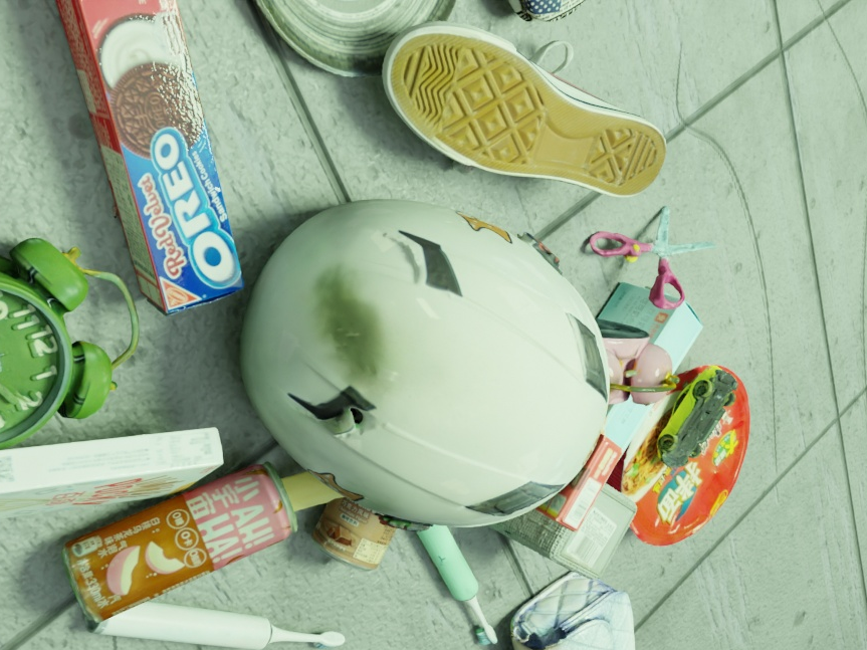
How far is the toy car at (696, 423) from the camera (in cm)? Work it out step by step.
Opposite edges: (719, 366), (671, 468)
Real size across the view ≈ 10.6 cm
Size in the image = √((719 − 671)² + (468 − 366)²) = 113 px
Focal length ≈ 920 px
Distance from the camera = focal length × real size ÷ size in the image = 920 × 10.6 ÷ 113 = 86.3 cm
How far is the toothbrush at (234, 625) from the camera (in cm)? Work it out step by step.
Opposite edges: (111, 617), (345, 640)
Real size across the view ≈ 17.9 cm
Size in the image = √((345 − 111)² + (640 − 617)²) = 235 px
Distance from the camera = focal length × real size ÷ size in the image = 920 × 17.9 ÷ 235 = 70.1 cm
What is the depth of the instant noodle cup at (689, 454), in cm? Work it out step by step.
Opposite edges: (738, 376), (638, 539)
Real size across the view ≈ 19.4 cm
Size in the image = √((738 − 638)² + (539 − 376)²) = 191 px
Distance from the camera = focal length × real size ÷ size in the image = 920 × 19.4 ÷ 191 = 93.4 cm
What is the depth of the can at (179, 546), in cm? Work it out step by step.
Opposite edges: (73, 590), (285, 492)
Real size across the view ≈ 15.9 cm
Size in the image = √((285 − 73)² + (590 − 492)²) = 234 px
Distance from the camera = focal length × real size ÷ size in the image = 920 × 15.9 ÷ 234 = 62.5 cm
